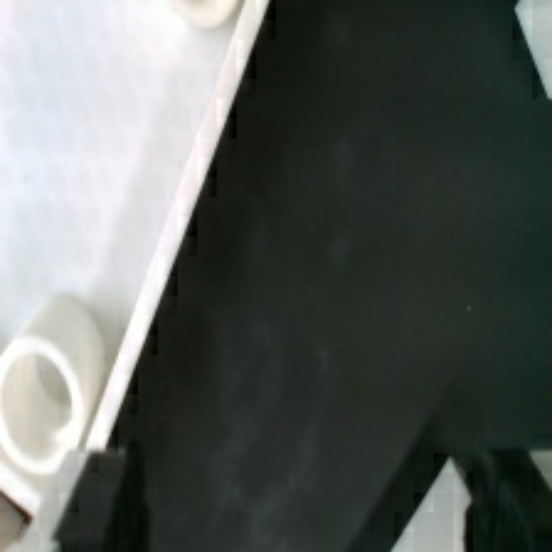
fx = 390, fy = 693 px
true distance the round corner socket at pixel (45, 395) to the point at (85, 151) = 6.2cm
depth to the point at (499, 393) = 20.1cm
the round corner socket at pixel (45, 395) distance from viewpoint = 16.7cm
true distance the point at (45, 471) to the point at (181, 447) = 5.5cm
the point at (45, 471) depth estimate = 15.3cm
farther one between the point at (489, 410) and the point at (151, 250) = the point at (489, 410)
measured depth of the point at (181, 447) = 18.5cm
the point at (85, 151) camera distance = 15.7cm
